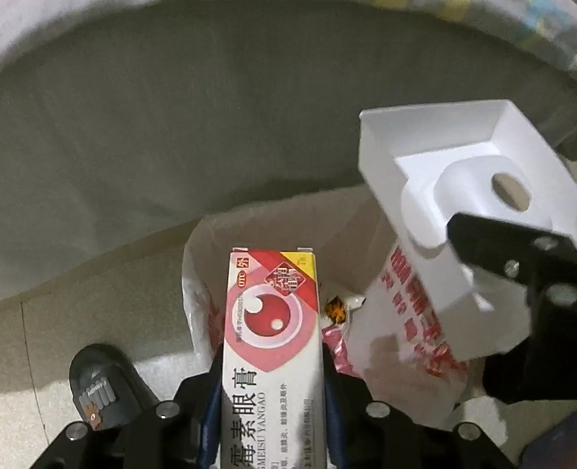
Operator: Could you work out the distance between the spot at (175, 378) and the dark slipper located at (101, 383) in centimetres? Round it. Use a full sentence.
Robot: In the real scene, the spot at (175, 378) and the dark slipper located at (101, 383) are separated by 12 centimetres, point to point.
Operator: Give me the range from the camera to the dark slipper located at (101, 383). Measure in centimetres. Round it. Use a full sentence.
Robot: Relative to the camera, the dark slipper located at (101, 383) sits at a depth of 33 centimetres.
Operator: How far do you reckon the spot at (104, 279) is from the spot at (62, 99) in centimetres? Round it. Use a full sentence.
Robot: The distance separating the spot at (104, 279) and the spot at (62, 99) is roughly 44 centimetres.
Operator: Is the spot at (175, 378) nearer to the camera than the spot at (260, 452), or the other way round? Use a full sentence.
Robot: In this photo, of the spot at (260, 452) and the spot at (175, 378), the one closer to the camera is the spot at (260, 452).
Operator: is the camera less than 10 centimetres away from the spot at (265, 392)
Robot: yes
